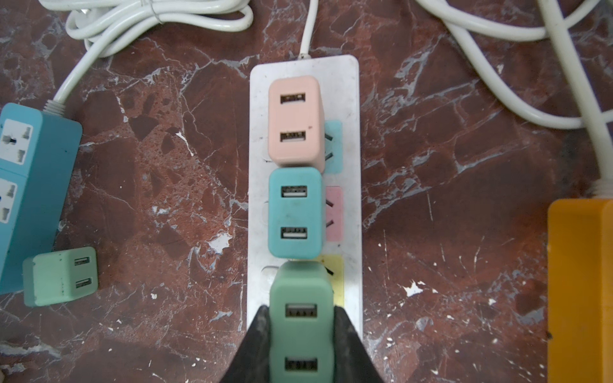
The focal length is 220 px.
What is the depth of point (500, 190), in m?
0.155
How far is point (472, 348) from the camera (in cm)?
15.2
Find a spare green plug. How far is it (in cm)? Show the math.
Location: (61, 277)
Endpoints: (56, 251), (63, 302)
Size in the image = √((63 − 56)² + (302 − 251)²) = 51 px
Real size ≈ 4.1 cm
Depth = focal length × real size / size in the image = 220 × 4.1 / 51 = 17.7 cm
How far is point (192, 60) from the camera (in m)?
0.202
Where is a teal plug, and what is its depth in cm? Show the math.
Location: (295, 212)
Endpoints: (268, 213), (323, 213)
Size in the image = 323 − 268 = 55 px
Real size ≈ 2.6 cm
Depth = focal length × real size / size in the image = 220 × 2.6 / 55 = 10.4 cm
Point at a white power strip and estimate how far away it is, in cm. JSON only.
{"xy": [353, 83], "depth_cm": 14.6}
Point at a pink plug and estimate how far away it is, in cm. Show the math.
Location: (295, 120)
Endpoints: (296, 77), (296, 165)
Size in the image = 165 − 77 = 88 px
Real size ≈ 4.1 cm
Depth = focal length × real size / size in the image = 220 × 4.1 / 88 = 10.2 cm
